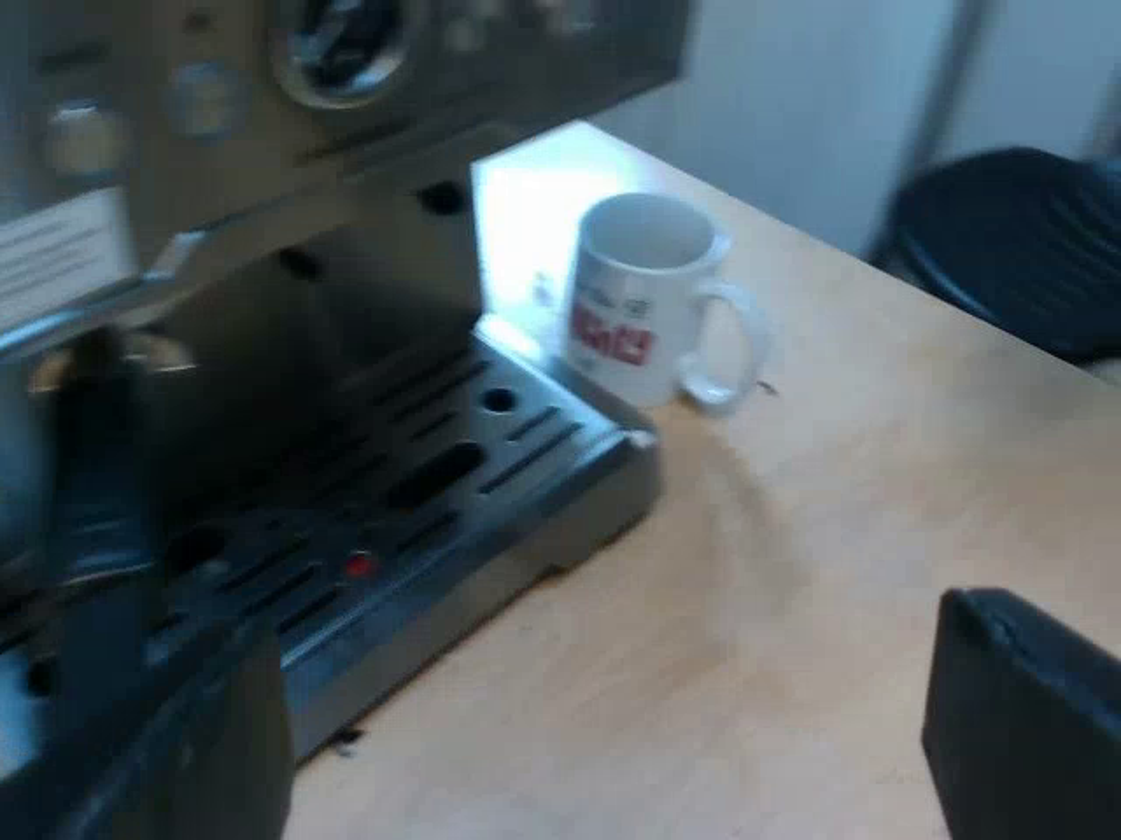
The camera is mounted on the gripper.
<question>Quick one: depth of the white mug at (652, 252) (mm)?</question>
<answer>607 mm</answer>
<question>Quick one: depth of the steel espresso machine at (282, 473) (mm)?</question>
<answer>459 mm</answer>
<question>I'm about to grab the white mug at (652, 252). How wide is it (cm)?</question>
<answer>9.8 cm</answer>
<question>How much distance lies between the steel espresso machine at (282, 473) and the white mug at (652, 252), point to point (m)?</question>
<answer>0.257 m</answer>
